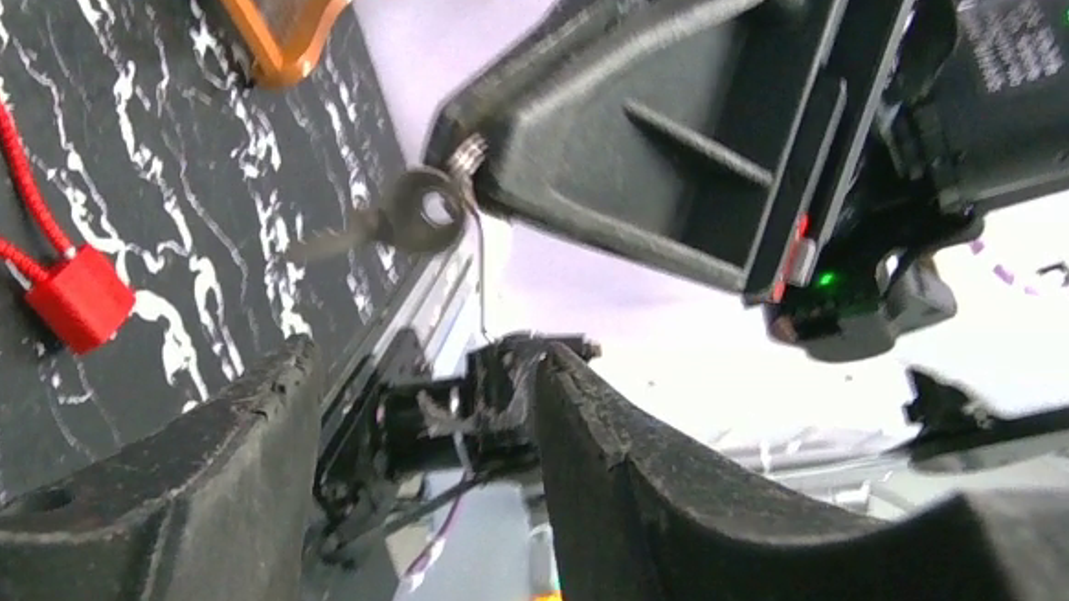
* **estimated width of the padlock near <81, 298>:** 3.3cm
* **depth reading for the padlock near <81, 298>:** 29.5cm
